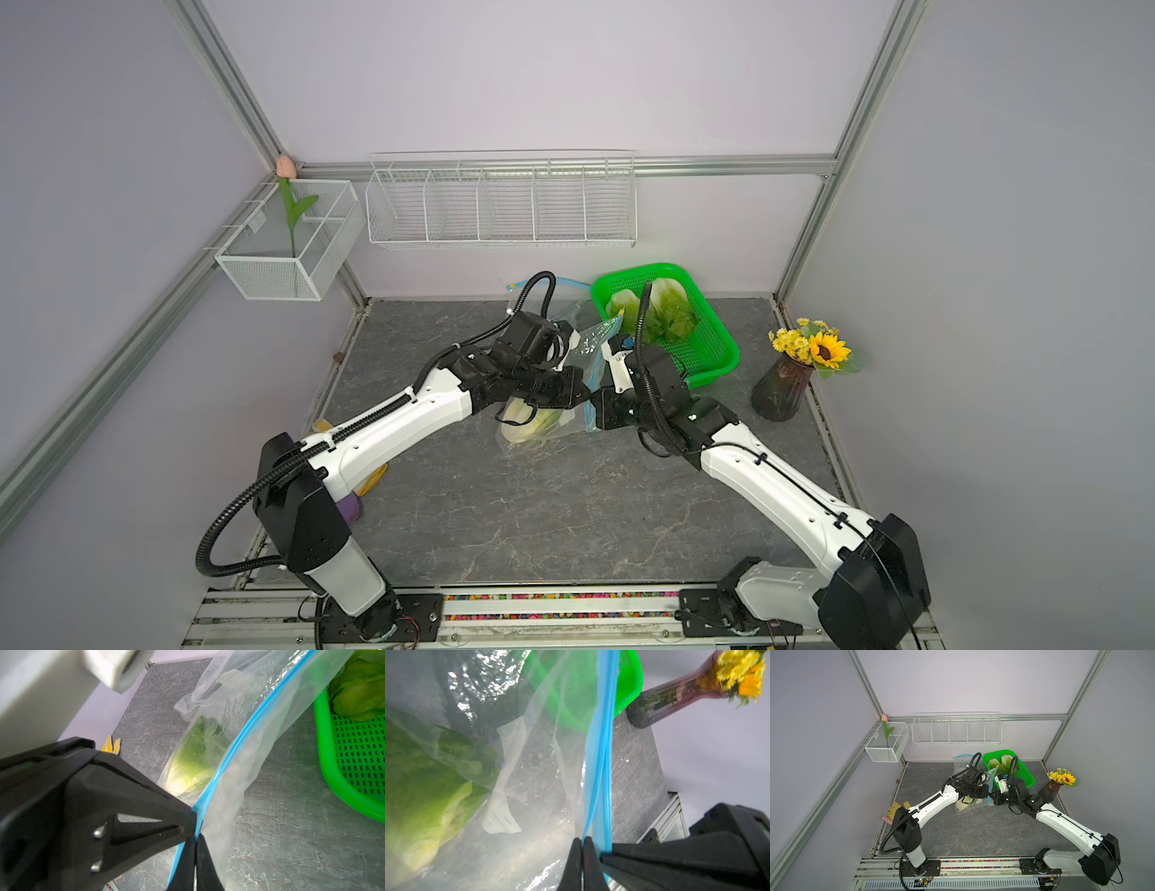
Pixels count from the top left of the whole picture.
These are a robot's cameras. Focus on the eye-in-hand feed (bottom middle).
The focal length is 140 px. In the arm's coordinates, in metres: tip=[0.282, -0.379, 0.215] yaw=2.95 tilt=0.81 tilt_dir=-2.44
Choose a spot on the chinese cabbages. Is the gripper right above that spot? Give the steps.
Chinese cabbages: at (426, 806)
Where the gripper would land: (522, 809)
Gap right in the picture: about -0.126 m
Gap up in the picture: about 0.014 m
Picture right, in the arm's axes = (cos(yaw), sin(yaw)) = (cos(2.95), sin(2.95)) = (-0.982, 0.190)
Picture up, in the arm's axes = (-sin(yaw), cos(yaw)) = (-0.190, -0.982)
Move = gap right * picture right + gap up * picture up = -0.126 * (-0.982, 0.190) + 0.014 * (-0.190, -0.982) = (0.121, -0.038) m
New position = tip + move = (0.282, -0.379) + (0.121, -0.038) = (0.403, -0.417) m
Distance to move = sqrt(0.121^2 + (-0.038)^2) = 0.127 m
Lined up (within 0.02 m)? 0.127 >= 0.02, so no
